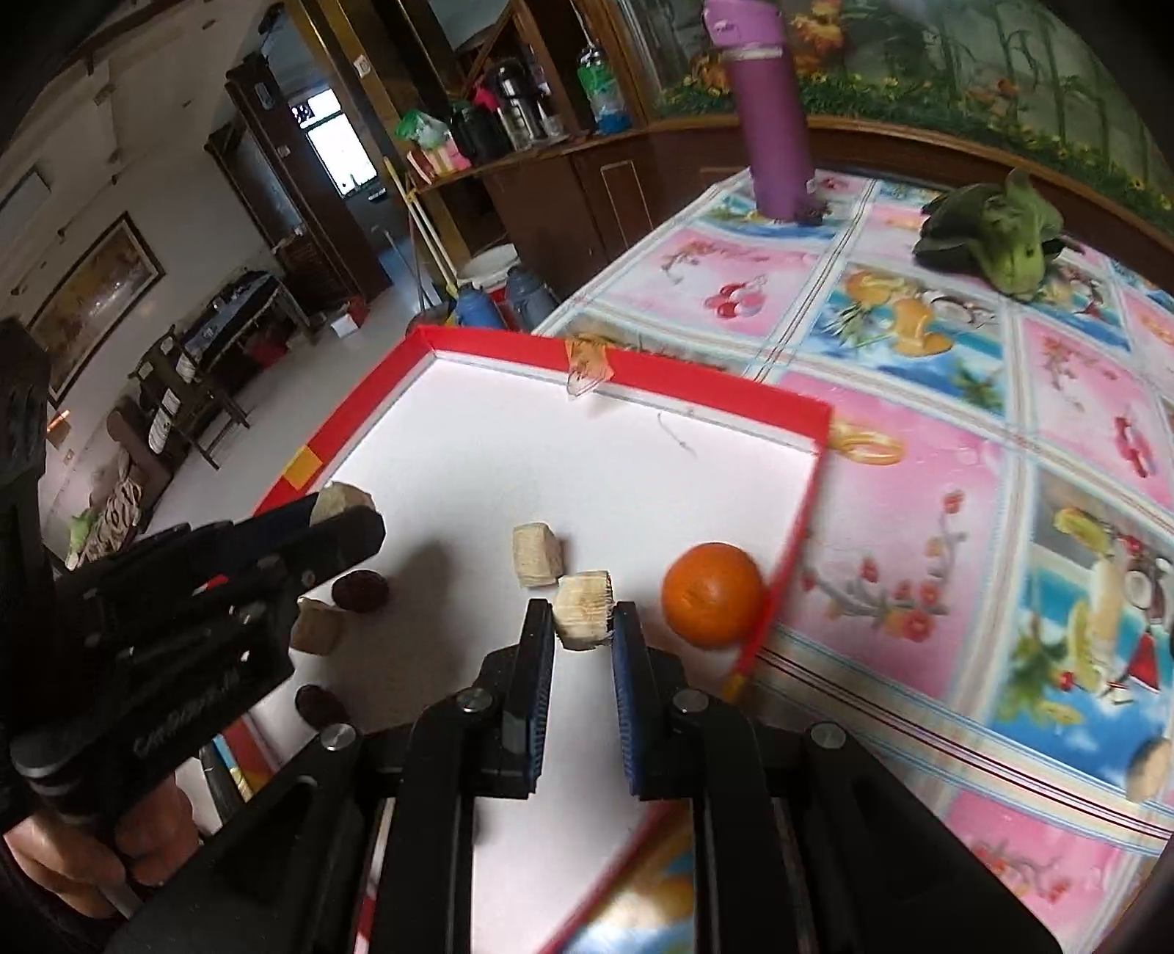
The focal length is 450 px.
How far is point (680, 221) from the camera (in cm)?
33.3
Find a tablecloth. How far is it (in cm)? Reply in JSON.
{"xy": [954, 412], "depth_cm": 15.9}
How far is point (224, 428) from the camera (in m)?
2.553
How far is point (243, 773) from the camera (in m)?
0.121
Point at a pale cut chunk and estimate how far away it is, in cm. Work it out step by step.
Location: (582, 617)
Edges: (553, 614), (614, 607)
Apparent size = sqrt((614 - 553)**2 + (614 - 607)**2) = 61 px
True size ~ 1.5 cm
Distance = focal length * true size / apparent size = 450 * 1.5 / 61 = 11.1 cm
